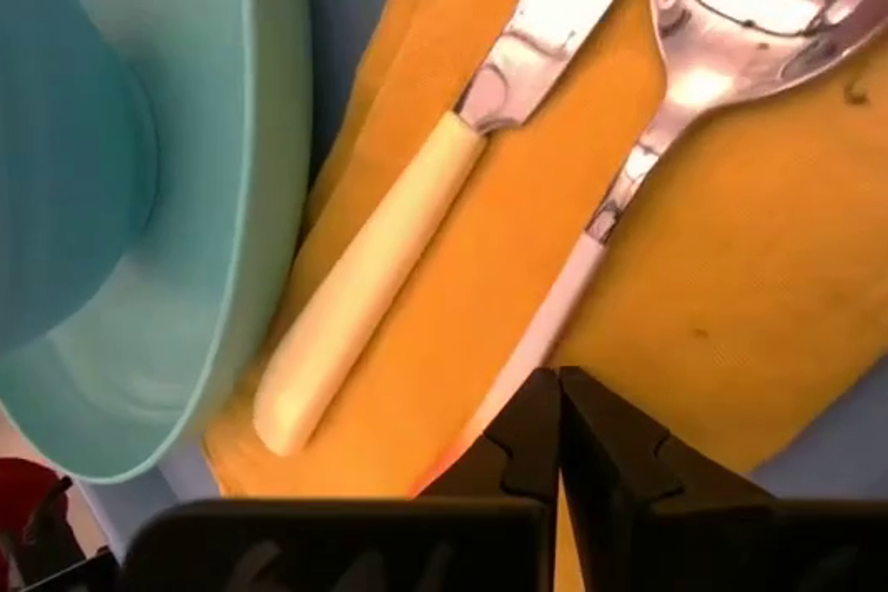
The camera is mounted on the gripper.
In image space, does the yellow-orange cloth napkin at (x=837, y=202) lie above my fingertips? Yes.
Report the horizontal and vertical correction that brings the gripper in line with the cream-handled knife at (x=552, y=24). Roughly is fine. I'd say 0 centimetres to the left and 7 centimetres up.
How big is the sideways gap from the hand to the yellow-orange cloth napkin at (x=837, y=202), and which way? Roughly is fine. Best guess: 5 centimetres to the right.
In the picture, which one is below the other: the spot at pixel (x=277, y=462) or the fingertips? The spot at pixel (x=277, y=462) appears below the fingertips in the picture.
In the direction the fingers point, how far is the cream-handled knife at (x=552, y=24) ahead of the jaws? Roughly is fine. Around 2 centimetres forward.
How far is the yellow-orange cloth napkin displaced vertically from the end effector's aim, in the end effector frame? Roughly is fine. 4 centimetres up in the tool frame.
